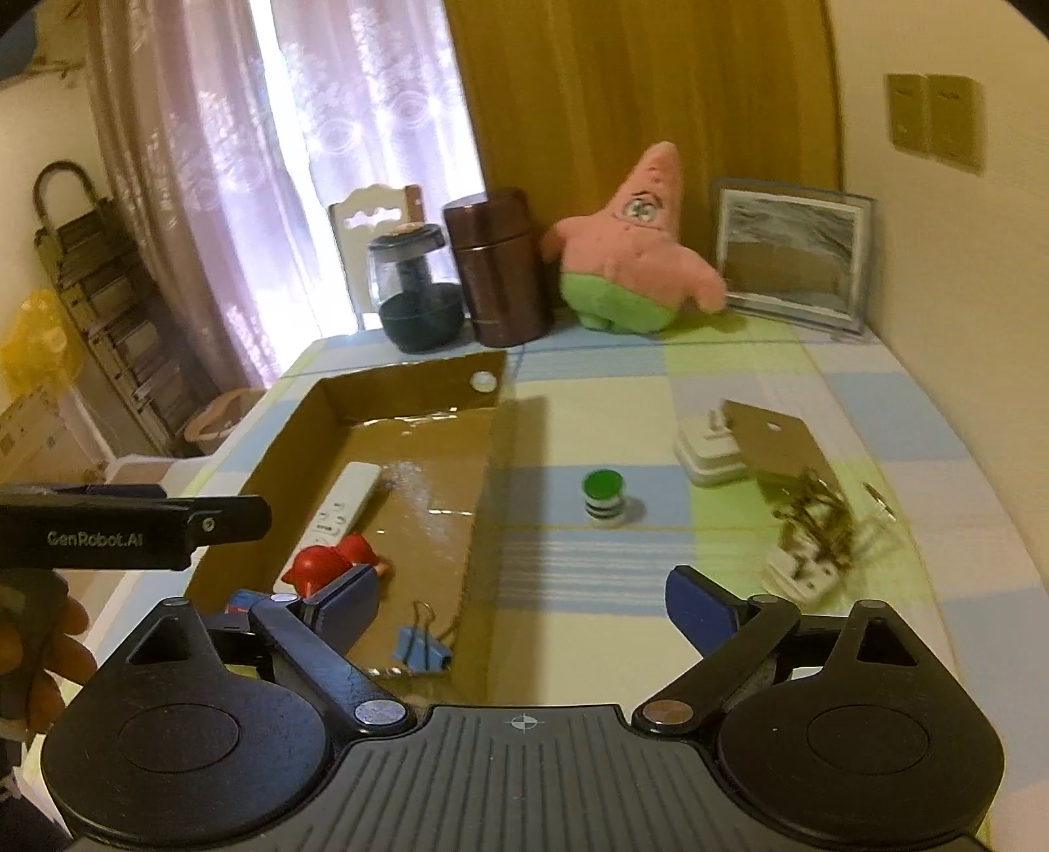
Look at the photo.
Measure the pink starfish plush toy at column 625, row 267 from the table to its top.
20.4 centimetres

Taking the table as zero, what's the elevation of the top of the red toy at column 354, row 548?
3.2 centimetres

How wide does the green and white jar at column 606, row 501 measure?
2.9 centimetres

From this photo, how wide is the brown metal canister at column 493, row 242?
10.3 centimetres

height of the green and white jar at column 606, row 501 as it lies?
3.0 centimetres

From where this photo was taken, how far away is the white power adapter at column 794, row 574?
26.4 centimetres

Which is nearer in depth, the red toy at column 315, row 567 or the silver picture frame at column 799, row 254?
the red toy

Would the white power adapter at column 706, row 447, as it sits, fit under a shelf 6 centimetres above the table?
yes

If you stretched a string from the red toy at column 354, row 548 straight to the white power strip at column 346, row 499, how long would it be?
7.6 centimetres

